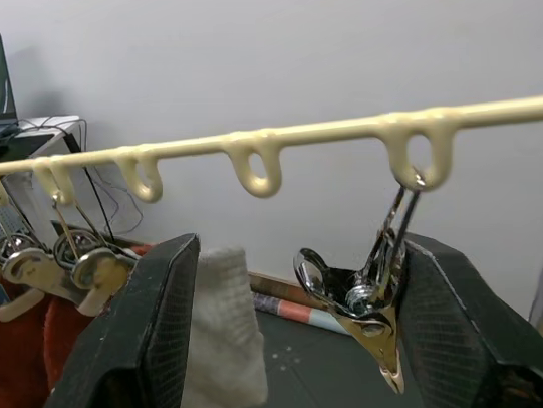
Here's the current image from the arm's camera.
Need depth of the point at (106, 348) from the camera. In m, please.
Approximately 0.061 metres.
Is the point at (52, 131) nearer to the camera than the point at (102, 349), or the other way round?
The point at (102, 349) is nearer the lens.
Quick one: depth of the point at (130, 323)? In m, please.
It's roughly 0.065 metres from the lens.
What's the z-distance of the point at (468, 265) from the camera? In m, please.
The depth is 0.078 metres.
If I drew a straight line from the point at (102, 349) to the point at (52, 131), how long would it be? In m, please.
Estimated: 1.024 metres.
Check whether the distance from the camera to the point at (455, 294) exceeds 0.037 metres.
yep
